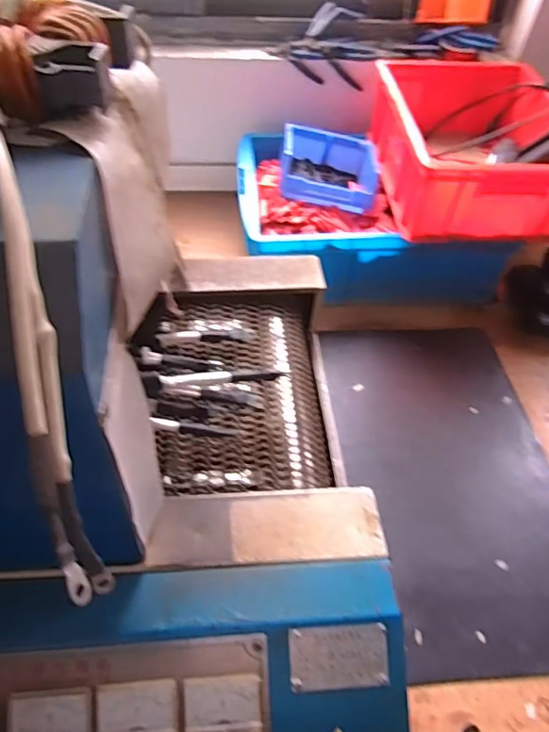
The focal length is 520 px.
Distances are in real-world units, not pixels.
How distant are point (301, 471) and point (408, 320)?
56.5 centimetres

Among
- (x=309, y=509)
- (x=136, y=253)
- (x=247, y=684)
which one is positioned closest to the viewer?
(x=136, y=253)

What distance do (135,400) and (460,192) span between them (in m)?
0.664

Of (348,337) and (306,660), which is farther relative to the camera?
(348,337)

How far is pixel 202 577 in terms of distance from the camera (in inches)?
17.69

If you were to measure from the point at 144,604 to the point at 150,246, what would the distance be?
29.7 centimetres

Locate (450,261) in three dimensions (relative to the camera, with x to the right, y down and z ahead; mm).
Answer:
(316, -189, 975)

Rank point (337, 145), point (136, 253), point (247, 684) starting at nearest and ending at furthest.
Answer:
point (136, 253), point (247, 684), point (337, 145)

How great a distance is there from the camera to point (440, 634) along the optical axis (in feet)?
2.129

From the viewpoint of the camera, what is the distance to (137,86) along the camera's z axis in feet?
1.359

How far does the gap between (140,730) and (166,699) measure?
30 mm

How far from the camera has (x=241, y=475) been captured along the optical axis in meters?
0.558

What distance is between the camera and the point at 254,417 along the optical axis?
0.608 meters

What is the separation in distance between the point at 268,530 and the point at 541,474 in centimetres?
52.3

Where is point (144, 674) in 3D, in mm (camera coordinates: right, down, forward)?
(-106, 251, 418)

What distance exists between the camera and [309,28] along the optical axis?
1.047 m

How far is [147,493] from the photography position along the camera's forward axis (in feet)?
1.522

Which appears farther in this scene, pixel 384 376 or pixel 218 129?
pixel 218 129

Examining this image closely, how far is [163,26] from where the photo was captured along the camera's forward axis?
103.8cm

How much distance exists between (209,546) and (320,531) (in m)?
0.104

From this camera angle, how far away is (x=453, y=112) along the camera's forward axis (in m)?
1.085

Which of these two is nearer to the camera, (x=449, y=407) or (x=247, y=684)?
(x=247, y=684)

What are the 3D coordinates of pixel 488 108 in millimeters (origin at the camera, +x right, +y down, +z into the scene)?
(424, -516, 1084)
